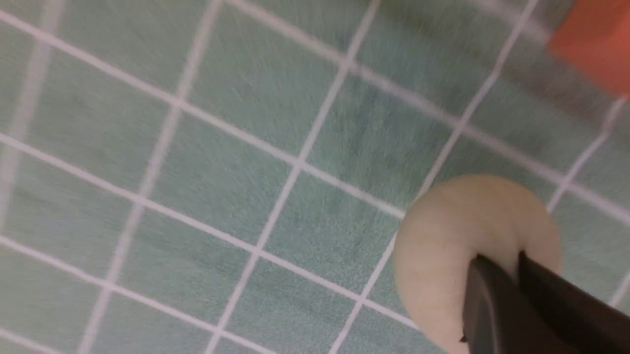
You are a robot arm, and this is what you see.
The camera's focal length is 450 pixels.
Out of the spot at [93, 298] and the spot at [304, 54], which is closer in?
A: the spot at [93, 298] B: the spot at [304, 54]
B
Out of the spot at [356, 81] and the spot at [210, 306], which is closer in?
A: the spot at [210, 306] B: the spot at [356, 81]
B
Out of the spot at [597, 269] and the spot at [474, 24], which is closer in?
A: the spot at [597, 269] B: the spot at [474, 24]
B
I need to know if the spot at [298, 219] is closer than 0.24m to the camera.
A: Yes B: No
A
